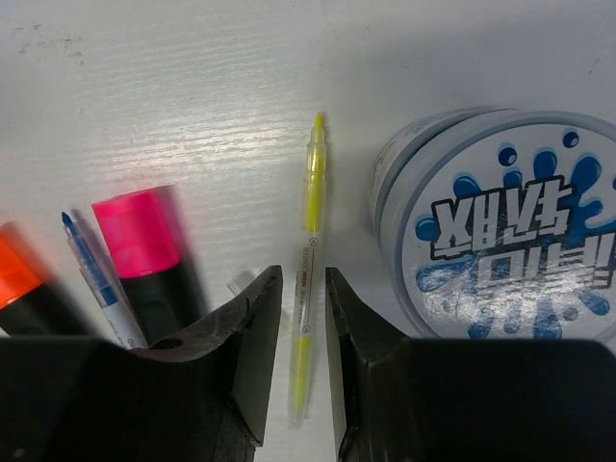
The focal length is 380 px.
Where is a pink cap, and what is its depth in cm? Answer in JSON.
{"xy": [133, 225], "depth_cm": 14.9}
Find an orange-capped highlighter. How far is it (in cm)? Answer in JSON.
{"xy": [33, 310], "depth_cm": 16.3}
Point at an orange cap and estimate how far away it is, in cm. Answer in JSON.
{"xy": [17, 279], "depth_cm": 16.2}
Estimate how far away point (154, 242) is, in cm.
15.2
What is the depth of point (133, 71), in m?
0.147
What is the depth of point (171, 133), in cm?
15.3
